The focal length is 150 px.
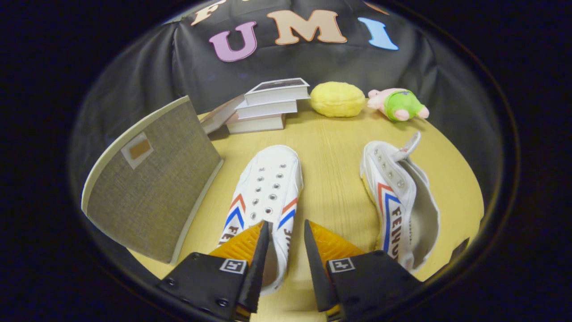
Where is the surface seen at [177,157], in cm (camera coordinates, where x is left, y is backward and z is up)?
(18.2, -18.5, 1.7)

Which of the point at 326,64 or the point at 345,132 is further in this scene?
the point at 326,64

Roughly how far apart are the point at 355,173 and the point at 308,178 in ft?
0.271

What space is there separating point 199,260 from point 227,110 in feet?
1.602

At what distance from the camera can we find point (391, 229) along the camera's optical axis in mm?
111

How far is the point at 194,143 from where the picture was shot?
22.5 centimetres

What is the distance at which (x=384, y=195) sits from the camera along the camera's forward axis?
142 mm

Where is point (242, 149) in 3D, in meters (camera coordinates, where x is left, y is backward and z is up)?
(0.116, -0.342, 0.048)

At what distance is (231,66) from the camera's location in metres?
0.610

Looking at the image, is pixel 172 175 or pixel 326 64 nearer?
pixel 172 175

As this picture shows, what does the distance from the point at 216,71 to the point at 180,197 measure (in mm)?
881

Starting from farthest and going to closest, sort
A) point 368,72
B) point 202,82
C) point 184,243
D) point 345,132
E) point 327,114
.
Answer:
point 202,82
point 368,72
point 327,114
point 345,132
point 184,243

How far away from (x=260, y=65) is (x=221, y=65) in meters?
0.245

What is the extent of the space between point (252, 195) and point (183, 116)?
19.6cm

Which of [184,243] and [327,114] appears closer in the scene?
[184,243]

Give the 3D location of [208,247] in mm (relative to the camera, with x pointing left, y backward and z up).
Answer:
(123, -162, -140)

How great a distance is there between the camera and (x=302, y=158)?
0.928 ft

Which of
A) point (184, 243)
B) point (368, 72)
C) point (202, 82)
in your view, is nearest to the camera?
point (184, 243)

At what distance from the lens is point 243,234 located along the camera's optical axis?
0.115 m

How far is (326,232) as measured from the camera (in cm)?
11.8

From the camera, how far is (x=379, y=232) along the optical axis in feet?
0.480

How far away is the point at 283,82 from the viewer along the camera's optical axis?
1.411 ft

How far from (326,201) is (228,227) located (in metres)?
0.137
